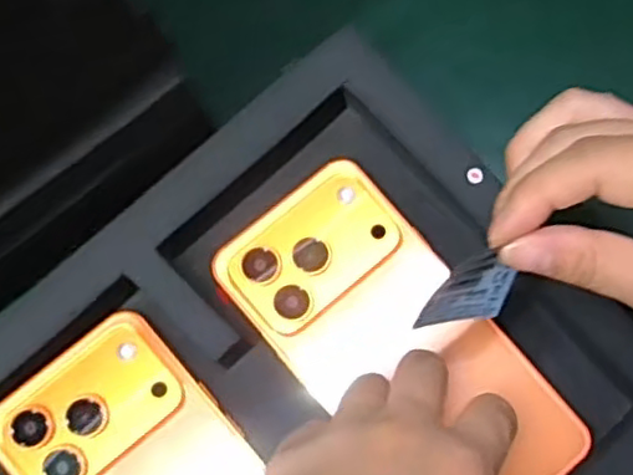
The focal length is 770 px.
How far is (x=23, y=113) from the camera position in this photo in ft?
0.95

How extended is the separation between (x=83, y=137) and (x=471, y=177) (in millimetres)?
147

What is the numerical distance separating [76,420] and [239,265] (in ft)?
0.29

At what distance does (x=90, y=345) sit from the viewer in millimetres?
332

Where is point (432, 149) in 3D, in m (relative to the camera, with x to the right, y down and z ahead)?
(0.048, -0.036, 0.320)

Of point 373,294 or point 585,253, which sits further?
point 373,294

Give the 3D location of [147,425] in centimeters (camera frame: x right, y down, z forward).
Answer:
(-6.6, 7.6, 32.3)

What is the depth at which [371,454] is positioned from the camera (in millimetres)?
241

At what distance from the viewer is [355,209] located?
0.33 meters

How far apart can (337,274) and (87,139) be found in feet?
0.34

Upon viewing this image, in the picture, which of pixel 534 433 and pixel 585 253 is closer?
pixel 585 253

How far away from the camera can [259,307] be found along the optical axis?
1.070ft

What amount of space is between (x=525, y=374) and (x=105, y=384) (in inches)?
6.67

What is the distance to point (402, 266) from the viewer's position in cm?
32.4

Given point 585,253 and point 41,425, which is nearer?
point 585,253

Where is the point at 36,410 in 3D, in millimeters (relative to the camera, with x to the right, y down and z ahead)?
(-107, 69, 327)

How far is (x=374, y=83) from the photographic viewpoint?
326 mm

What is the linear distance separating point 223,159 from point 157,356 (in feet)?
0.28

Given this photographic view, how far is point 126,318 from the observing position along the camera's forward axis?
1.092ft

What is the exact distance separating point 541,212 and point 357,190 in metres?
0.12

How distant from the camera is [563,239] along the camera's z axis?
0.23 m
